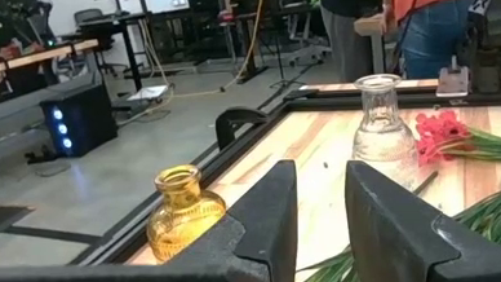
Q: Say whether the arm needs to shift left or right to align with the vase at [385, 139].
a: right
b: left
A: a
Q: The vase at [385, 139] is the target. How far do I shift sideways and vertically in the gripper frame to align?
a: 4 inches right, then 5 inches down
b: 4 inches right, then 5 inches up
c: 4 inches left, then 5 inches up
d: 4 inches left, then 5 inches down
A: a
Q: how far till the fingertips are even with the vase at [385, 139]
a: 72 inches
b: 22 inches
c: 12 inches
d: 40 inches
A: c
